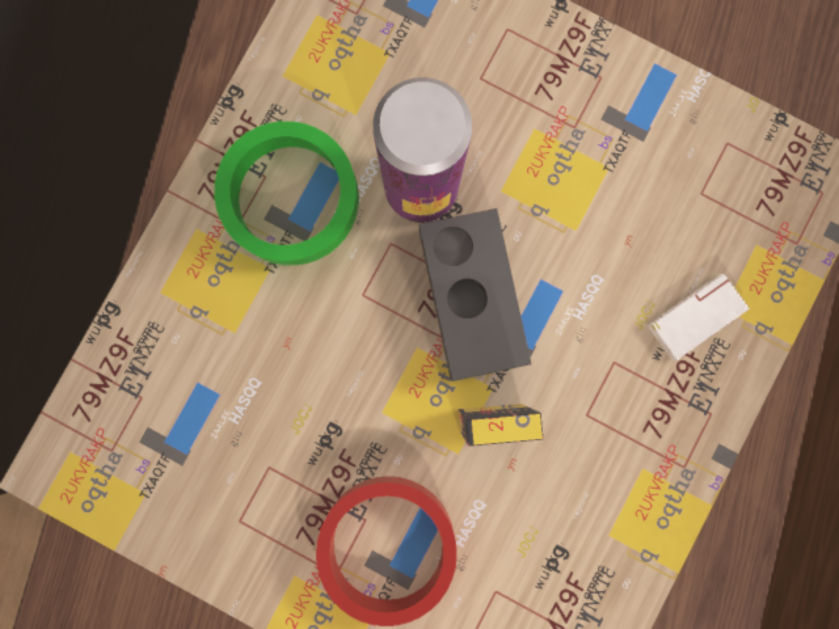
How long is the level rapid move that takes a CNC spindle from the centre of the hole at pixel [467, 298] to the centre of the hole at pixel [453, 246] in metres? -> 0.04
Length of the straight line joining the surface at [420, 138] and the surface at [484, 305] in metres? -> 0.15
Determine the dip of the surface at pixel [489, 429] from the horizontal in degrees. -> 0
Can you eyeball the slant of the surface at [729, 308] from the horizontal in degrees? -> 0
